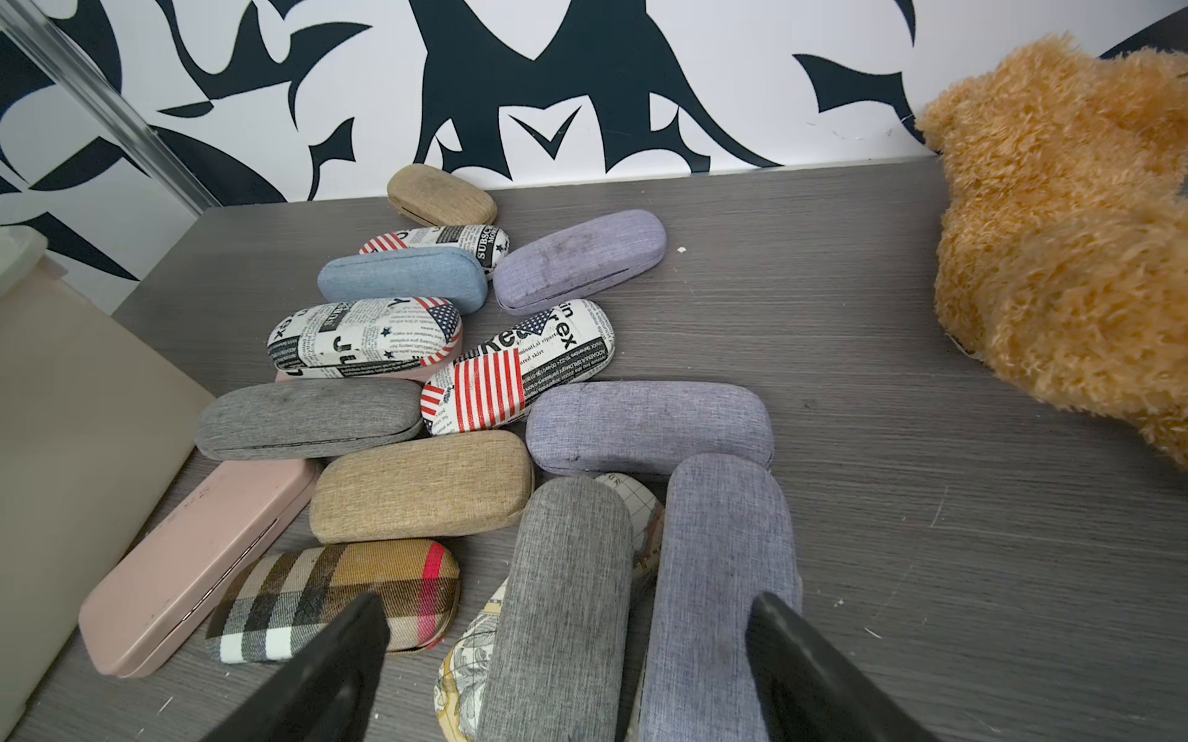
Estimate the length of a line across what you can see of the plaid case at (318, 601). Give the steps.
True span ≈ 15.6 cm
Endpoints: (215, 612), (460, 588)
Span in the image = √((460 - 215)² + (612 - 588)²) = 246 px
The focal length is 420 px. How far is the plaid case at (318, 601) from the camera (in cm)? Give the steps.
Depth = focal length × true span / span in the image = 420 × 15.6 / 246 = 26.6 cm
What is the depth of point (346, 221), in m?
0.540
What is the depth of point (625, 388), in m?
0.282
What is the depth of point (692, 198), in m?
0.431
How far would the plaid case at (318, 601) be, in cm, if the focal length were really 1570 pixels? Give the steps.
Depth = focal length × true span / span in the image = 1570 × 15.6 / 246 = 99.6 cm
